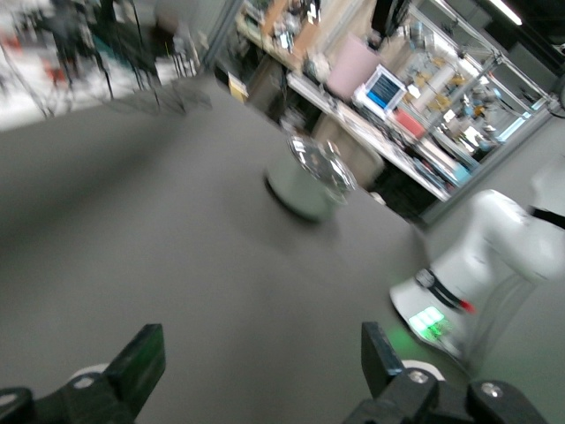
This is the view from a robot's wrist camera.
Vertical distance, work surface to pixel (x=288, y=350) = 0 millimeters.
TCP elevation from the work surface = 331 millimeters.
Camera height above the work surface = 458 millimeters.
